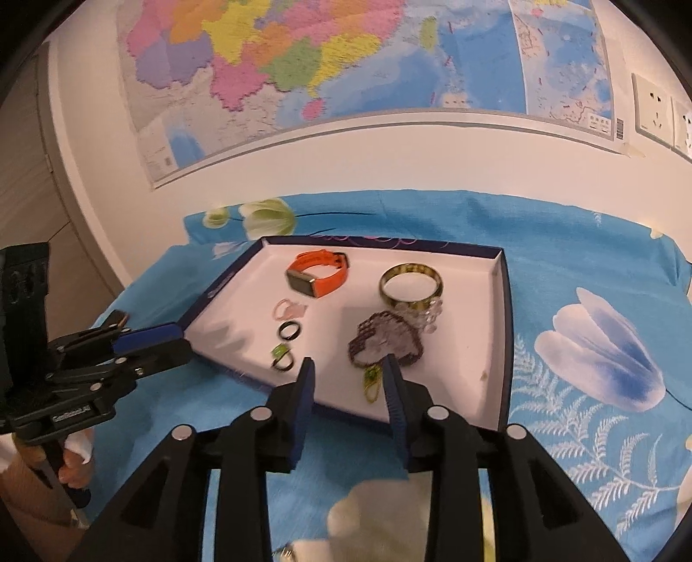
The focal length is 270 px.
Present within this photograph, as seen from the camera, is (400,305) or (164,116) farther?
(164,116)

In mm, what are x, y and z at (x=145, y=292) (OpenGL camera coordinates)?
(-359, 11, -373)

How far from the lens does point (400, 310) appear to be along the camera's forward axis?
22.4cm

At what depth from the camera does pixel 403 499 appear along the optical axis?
0.395 feet

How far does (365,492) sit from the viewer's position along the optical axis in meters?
0.129

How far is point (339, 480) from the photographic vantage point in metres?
0.137

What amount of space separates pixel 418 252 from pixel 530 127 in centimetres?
22.2

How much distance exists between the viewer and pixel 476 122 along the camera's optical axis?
0.239 m

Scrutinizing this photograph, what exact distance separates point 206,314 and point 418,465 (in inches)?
10.78

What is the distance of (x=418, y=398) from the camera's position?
3.46 inches

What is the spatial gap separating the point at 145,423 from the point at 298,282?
0.222 metres

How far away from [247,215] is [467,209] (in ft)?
1.198

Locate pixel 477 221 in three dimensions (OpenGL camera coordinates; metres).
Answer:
(0.167, 0.100, -0.301)

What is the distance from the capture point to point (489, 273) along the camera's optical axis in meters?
0.243

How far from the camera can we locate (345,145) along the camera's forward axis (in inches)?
12.70

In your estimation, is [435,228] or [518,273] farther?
[435,228]

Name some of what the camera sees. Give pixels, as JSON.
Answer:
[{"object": "coloured wall map", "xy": [346, 56]}]

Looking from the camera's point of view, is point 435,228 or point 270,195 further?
point 270,195
